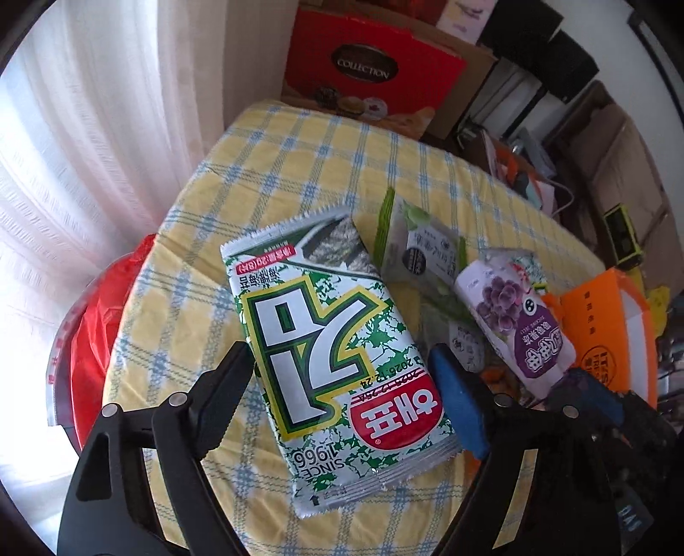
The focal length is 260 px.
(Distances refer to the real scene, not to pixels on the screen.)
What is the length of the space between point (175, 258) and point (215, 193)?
5.4 cm

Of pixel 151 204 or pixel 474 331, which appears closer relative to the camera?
pixel 474 331

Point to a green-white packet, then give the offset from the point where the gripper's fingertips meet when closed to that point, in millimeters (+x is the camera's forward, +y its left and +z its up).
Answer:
(419, 257), offset (23, -48, 46)

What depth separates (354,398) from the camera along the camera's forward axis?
0.311 feet

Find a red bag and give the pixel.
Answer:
(98, 325)

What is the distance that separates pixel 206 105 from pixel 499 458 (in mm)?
268

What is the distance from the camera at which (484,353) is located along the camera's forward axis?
144 millimetres

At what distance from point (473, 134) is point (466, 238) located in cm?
74.6

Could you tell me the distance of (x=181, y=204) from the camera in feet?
0.500

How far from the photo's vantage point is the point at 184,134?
173 millimetres

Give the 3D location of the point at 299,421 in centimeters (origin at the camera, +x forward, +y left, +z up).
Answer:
(9.0, 1.5, -5.6)

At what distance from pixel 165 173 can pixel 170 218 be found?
0.366ft

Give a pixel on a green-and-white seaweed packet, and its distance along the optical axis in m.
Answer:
(338,342), 0.107 m

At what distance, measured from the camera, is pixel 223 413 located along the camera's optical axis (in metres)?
0.076

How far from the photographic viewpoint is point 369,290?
4.62 inches

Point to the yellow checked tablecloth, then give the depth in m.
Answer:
[299, 154], 0.189 m

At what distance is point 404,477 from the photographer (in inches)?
3.03

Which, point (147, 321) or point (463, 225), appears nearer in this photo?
point (147, 321)

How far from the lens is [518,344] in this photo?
12.7 centimetres

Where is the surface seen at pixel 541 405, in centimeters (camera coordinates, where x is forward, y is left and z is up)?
(10.9, -12.1, -7.8)

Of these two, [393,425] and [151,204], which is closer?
[393,425]
